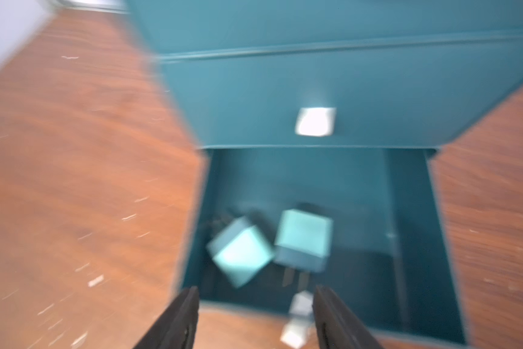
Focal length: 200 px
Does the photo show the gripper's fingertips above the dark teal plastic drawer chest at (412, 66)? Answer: Nope.
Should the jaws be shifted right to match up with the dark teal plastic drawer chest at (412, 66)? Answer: yep
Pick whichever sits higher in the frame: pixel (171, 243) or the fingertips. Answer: Pixel (171, 243) is higher in the frame.
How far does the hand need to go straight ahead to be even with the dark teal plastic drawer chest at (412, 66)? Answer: 2.0in or so.
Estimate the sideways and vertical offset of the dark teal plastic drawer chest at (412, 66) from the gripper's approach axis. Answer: Shift 3.2in to the right and 3.6in up.
